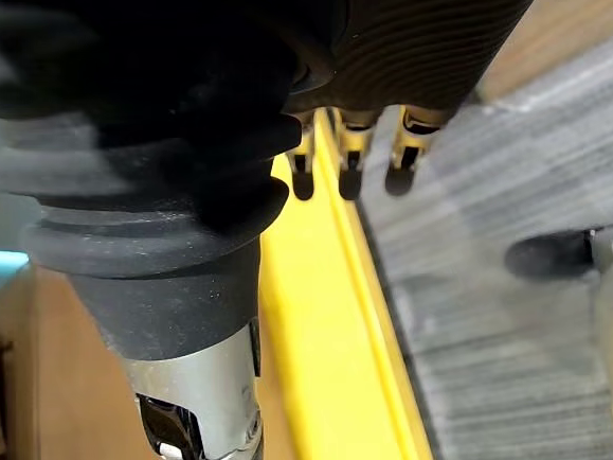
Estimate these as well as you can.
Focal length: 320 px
Q1. How much distance separates the camera from pixel (197, 271)?
(1) 92 mm
(2) 32 mm
(3) 65 mm
(4) 45 mm
A1. 3

Q2. please estimate depth for pixel (505, 435)
(1) 330 mm
(2) 217 mm
(3) 502 mm
A2. 3

Q3. Depth reading at pixel (574, 227)?
(1) 481 mm
(2) 252 mm
A3. 1

